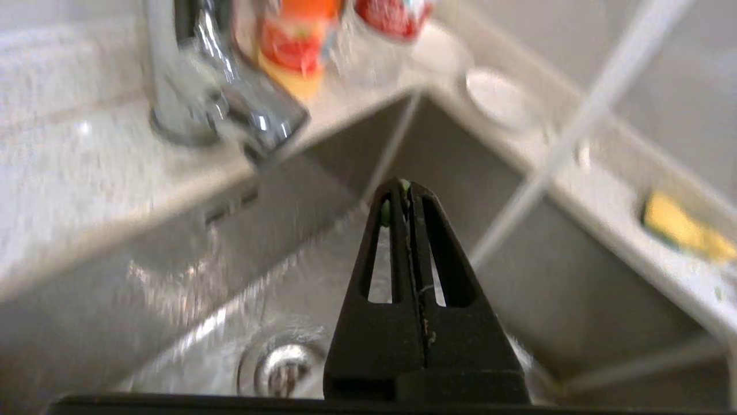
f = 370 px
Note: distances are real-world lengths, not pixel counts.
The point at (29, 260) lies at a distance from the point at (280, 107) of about 174 mm.
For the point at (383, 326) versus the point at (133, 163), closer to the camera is the point at (383, 326).
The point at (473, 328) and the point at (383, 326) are 18 mm apart.
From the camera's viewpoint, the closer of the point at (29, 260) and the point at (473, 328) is the point at (473, 328).
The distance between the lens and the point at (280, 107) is 260 mm.
